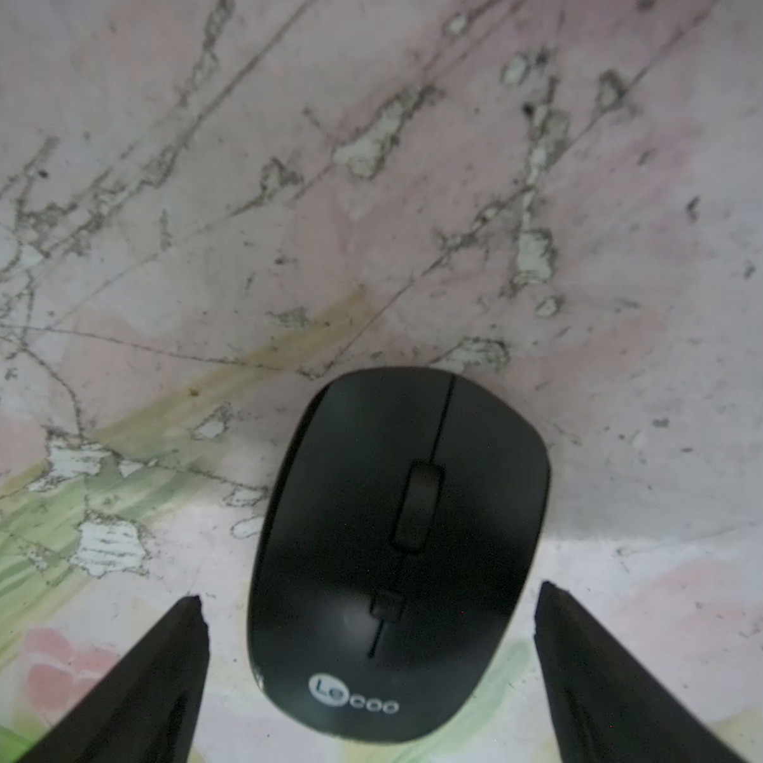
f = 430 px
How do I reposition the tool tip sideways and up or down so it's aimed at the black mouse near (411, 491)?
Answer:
0.008 m right / 0.033 m up
